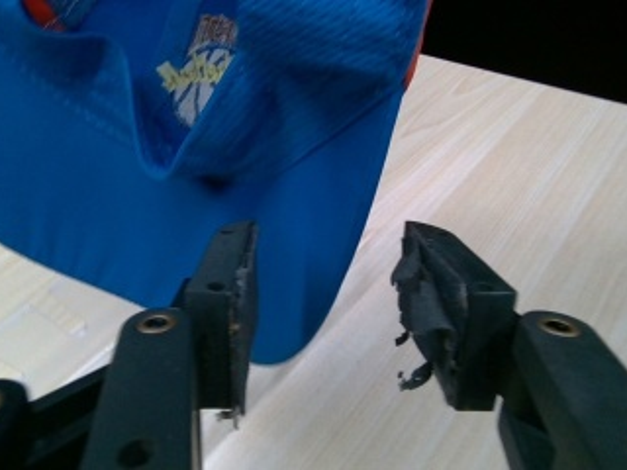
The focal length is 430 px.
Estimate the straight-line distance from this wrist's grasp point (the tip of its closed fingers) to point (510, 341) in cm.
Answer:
4.9

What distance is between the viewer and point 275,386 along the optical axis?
0.784ft

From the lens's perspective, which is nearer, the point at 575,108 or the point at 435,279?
the point at 435,279

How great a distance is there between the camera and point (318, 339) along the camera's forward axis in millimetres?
257

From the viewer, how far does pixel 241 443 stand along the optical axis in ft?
0.72

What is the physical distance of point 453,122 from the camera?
394 millimetres

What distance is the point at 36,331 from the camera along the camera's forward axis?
0.21 meters

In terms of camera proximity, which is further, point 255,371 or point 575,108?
point 575,108

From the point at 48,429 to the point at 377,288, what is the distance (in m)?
0.23

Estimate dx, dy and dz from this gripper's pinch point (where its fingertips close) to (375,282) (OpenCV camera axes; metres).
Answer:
(0.036, 0.024, 0.168)

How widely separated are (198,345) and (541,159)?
35.3cm

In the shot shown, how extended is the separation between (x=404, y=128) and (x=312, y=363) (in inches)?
9.50

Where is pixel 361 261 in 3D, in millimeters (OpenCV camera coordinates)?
(32, 18, 294)

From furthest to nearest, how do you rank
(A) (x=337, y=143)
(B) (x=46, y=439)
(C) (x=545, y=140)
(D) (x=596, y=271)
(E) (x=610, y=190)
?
(C) (x=545, y=140)
(E) (x=610, y=190)
(D) (x=596, y=271)
(A) (x=337, y=143)
(B) (x=46, y=439)

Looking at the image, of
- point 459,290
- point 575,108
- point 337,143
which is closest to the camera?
point 459,290

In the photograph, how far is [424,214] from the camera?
0.32 meters

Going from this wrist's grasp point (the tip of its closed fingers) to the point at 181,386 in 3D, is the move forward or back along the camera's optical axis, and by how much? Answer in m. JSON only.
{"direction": "back", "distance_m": 0.058}

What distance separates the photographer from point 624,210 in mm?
307

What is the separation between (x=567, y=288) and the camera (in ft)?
0.88

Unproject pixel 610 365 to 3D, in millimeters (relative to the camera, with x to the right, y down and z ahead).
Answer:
(43, 19, 63)

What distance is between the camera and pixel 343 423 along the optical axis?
0.732 feet

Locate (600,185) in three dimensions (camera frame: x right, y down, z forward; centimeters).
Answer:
(21.4, -3.7, 32.6)

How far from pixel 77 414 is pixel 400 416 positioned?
19.3cm

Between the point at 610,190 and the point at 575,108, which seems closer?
the point at 610,190

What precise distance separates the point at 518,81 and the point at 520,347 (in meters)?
0.43

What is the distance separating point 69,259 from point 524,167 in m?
0.33

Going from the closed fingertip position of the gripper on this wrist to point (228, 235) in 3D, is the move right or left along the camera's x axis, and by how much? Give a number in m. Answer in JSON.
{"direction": "left", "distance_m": 0.023}
